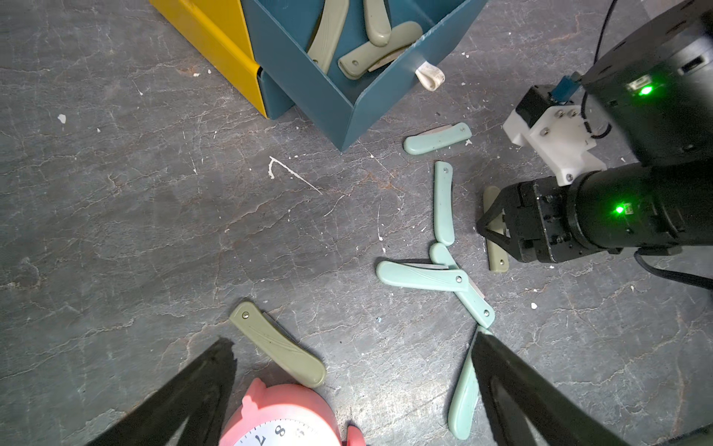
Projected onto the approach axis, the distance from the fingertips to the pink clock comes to 0.040 m.
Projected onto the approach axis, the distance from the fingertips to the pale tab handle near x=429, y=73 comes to 0.169 m.
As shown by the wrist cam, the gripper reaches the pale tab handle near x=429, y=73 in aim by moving up.
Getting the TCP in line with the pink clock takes 0.054 m to the left and 0.122 m down.
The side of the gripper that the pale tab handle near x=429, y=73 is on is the right.
